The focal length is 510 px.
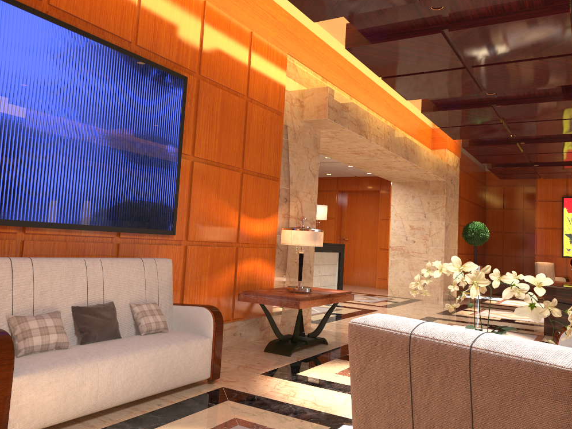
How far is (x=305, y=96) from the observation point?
6684mm

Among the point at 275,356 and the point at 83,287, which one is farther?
the point at 275,356

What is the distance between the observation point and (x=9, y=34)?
3208mm

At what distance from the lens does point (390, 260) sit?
1229 cm

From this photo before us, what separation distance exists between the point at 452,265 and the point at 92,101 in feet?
9.16

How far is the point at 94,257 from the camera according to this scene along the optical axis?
12.0 ft

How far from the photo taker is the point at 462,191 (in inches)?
575

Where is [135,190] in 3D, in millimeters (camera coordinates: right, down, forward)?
(-1226, -200, 4142)

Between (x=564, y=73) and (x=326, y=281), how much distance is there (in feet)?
20.9

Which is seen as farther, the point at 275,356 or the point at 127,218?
the point at 275,356

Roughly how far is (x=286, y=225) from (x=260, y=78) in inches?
72.1

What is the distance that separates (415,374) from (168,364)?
8.93ft

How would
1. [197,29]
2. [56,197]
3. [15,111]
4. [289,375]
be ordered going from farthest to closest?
1. [197,29]
2. [289,375]
3. [56,197]
4. [15,111]

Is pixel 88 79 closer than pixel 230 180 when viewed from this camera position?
Yes

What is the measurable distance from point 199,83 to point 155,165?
3.40 feet

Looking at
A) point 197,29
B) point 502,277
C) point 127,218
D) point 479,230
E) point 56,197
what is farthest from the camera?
point 479,230

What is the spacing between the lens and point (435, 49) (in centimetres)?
539

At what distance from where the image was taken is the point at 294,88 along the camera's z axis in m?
6.48

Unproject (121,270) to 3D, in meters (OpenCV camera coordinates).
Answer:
(-1.21, 0.41, 3.77)

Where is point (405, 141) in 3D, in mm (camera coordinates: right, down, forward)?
(2168, -1330, 9185)

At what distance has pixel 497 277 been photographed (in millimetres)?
2505

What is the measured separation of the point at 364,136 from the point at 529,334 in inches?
147

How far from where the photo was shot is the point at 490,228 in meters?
17.7
